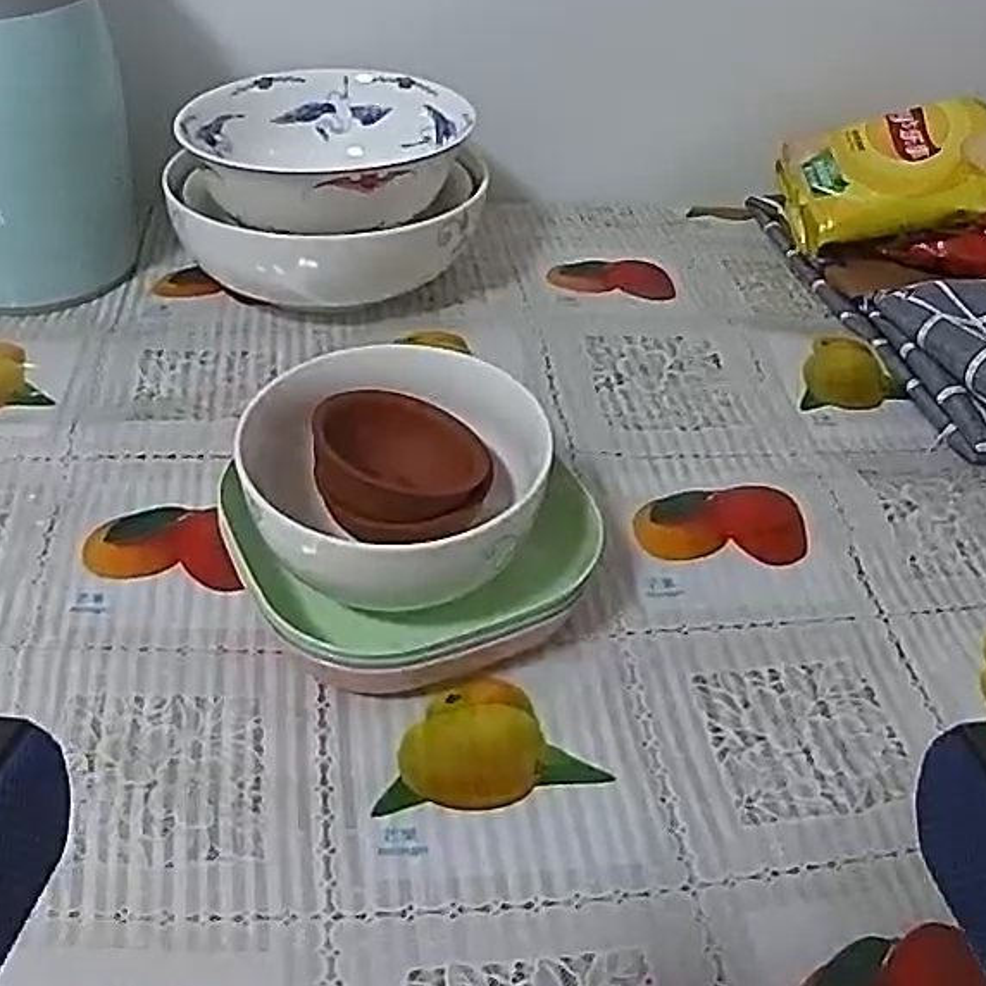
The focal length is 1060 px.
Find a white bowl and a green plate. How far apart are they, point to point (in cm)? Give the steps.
White bowl: at (381, 576), depth: about 37.0 cm
Green plate: at (554, 561), depth: about 41.2 cm
Difference in the image plane: about 6.3 cm
Depth difference = 41.2 - 37.0 = 4.2 cm
Distance = sqrt(difference in the image plane^2 + depth difference^2) = sqrt(6.3^2 + 4.2^2) = 7.6 cm
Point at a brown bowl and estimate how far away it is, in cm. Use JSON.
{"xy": [371, 428], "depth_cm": 43.1}
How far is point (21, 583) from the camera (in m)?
0.422
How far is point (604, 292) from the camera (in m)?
0.658
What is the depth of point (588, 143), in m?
0.759
